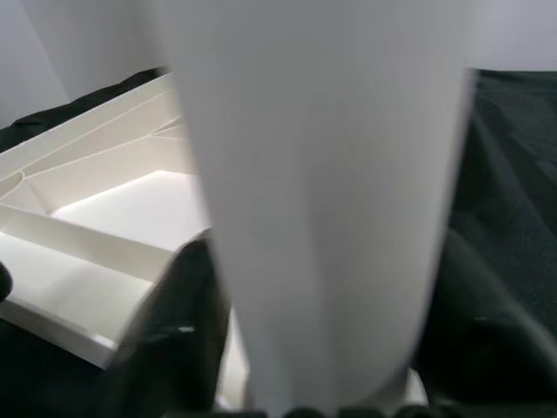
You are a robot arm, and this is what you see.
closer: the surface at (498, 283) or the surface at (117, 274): the surface at (498, 283)
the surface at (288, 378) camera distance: 7 centimetres
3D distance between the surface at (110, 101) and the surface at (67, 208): 11 centimetres
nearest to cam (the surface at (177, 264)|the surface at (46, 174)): the surface at (177, 264)
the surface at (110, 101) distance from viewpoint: 33 centimetres
